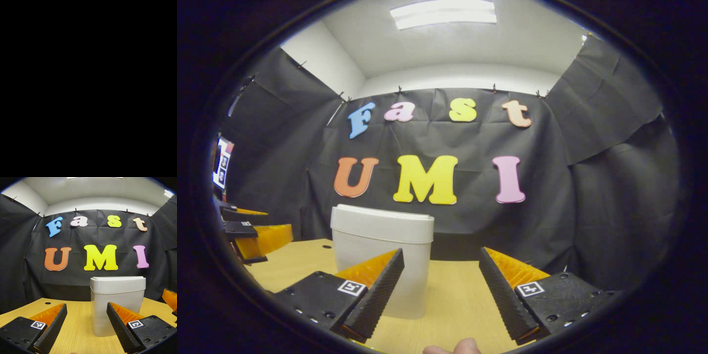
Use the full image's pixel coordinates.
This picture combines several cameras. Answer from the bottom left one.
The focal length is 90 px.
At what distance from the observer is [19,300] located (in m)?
0.60

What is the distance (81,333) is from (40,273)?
0.76m

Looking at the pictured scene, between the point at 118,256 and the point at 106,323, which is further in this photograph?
the point at 118,256

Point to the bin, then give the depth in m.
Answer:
[117, 295], 0.210 m

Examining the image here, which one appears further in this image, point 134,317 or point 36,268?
point 36,268

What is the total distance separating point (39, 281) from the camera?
777mm

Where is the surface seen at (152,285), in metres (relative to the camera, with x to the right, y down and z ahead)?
(0.706, 0.232, 0.701)

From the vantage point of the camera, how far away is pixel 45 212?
3.370 feet

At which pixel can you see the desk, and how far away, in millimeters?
[78, 331], 251 millimeters

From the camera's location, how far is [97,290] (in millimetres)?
224

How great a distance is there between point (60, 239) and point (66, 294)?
691 millimetres

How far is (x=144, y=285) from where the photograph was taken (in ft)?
0.72

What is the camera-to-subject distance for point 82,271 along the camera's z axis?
80.5 cm

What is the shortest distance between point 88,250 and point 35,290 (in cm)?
75.6

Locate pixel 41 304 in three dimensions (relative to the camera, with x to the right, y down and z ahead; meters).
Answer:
(-0.370, 0.340, 0.523)

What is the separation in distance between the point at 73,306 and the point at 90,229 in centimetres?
91.6

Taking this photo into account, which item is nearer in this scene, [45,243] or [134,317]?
[134,317]

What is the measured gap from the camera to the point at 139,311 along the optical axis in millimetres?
383

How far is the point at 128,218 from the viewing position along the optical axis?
0.94 meters
